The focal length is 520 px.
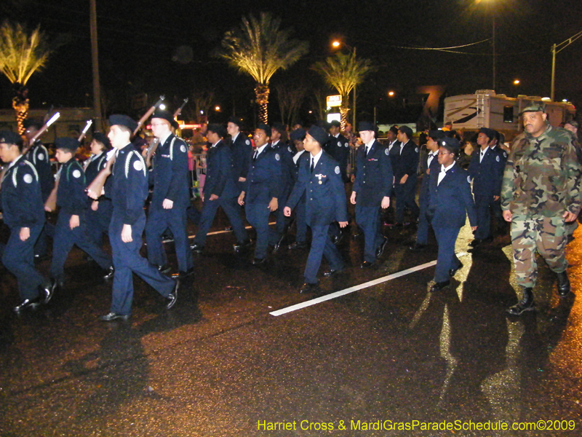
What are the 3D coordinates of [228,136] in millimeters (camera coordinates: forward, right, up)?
(9883, -1197, 1556)

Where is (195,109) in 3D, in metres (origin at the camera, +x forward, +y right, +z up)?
(67.00, -12.33, 14.02)

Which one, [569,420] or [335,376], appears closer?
[569,420]

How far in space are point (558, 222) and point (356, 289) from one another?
2.22 meters

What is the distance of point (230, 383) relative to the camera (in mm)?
3803

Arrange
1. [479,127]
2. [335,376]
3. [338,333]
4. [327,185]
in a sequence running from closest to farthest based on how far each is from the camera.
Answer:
[335,376], [338,333], [327,185], [479,127]

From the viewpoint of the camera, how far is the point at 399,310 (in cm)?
533

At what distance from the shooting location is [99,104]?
17047 millimetres

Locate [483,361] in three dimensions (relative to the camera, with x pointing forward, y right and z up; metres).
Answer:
(4.15, 1.54, -1.14)

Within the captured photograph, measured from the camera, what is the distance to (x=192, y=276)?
661cm

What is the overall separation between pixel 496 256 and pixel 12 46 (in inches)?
1038

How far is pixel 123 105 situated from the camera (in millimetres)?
57188

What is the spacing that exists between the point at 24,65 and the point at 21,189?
2548 cm

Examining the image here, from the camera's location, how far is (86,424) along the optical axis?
3.29 meters

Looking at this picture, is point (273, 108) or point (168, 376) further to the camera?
point (273, 108)

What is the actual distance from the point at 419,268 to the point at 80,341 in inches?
171

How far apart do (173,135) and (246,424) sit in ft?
12.9

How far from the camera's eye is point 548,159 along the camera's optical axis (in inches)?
201

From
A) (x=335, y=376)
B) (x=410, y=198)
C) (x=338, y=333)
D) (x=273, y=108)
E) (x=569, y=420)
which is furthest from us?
(x=273, y=108)

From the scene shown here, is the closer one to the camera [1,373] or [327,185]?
[1,373]

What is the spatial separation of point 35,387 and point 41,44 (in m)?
27.3

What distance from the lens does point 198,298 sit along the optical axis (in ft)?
18.9

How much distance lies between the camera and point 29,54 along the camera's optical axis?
26.2m
